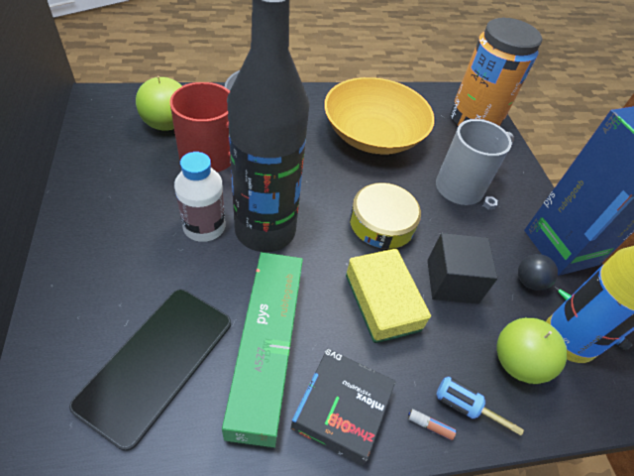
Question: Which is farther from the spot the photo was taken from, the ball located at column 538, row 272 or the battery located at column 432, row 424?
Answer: the ball

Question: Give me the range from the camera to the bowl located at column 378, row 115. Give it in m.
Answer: ~0.731 m

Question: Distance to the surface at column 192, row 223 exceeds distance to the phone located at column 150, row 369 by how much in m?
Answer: ~0.083 m

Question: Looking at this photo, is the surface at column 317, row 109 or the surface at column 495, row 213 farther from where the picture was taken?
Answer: the surface at column 317, row 109

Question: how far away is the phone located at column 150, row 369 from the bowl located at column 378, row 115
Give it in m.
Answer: ~0.498 m

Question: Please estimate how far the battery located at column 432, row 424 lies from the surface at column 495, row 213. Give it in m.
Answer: ~0.315 m

